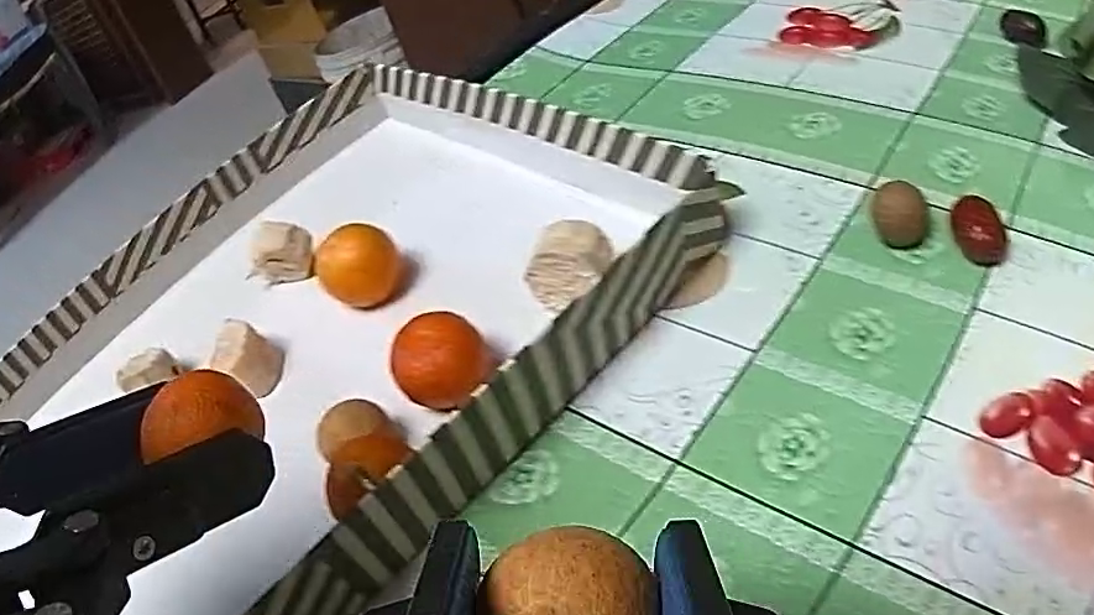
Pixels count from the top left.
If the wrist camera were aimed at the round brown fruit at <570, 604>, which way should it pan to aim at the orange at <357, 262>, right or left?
left

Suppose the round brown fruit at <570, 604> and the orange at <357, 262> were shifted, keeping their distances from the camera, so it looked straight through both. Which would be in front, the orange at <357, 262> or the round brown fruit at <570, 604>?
the round brown fruit

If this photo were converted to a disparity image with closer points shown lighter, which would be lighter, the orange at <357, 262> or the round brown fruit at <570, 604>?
the round brown fruit

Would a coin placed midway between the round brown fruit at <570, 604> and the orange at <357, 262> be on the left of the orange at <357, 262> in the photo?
no

